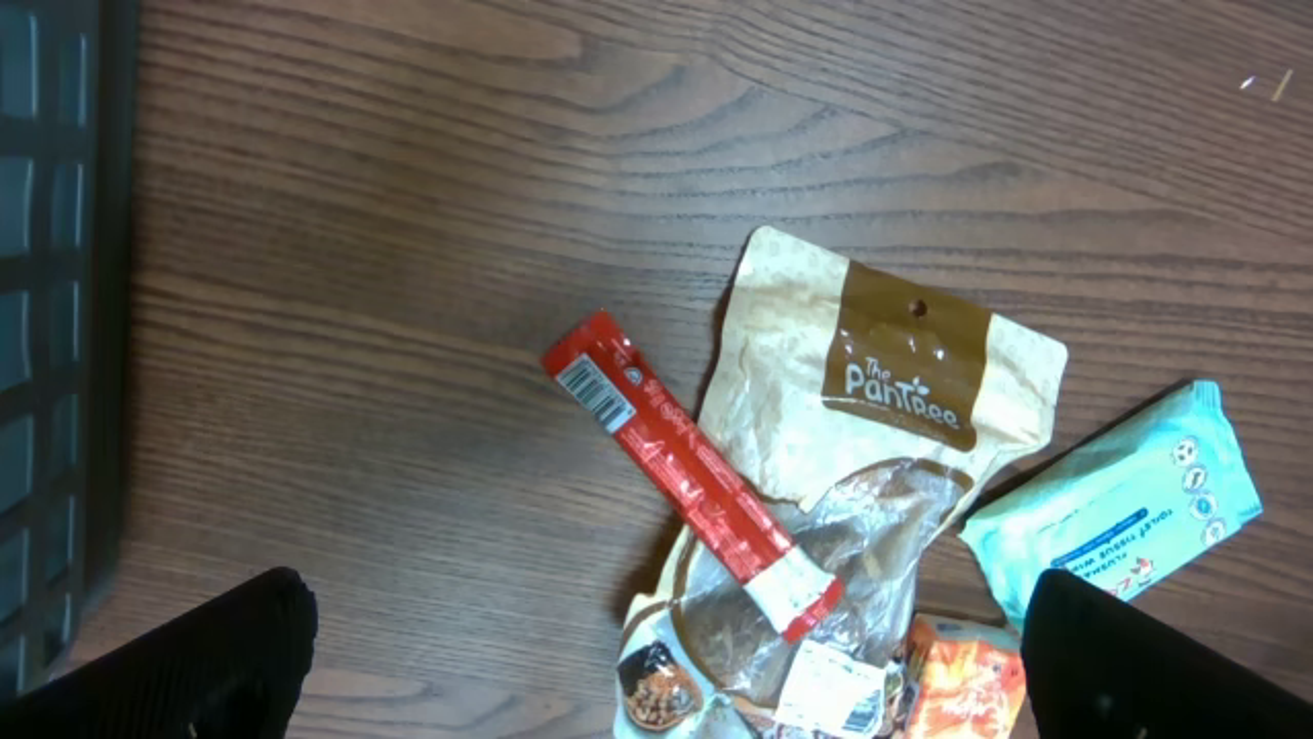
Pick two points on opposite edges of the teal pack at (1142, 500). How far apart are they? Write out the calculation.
Real size: about 12.7 cm
Endpoints: (991, 588), (1238, 445)
Apparent size = sqrt((1238 - 991)^2 + (588 - 445)^2) = 285 px
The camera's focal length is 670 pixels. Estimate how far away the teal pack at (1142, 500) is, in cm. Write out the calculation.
Distance = focal length * real size / apparent size = 670 * 12.7 / 285 = 29.9 cm
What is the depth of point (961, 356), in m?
0.276
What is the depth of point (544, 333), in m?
0.269
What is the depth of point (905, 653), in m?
0.300
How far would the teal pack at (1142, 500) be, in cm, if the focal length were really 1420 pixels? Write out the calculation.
Distance = focal length * real size / apparent size = 1420 * 12.7 / 285 = 63.3 cm
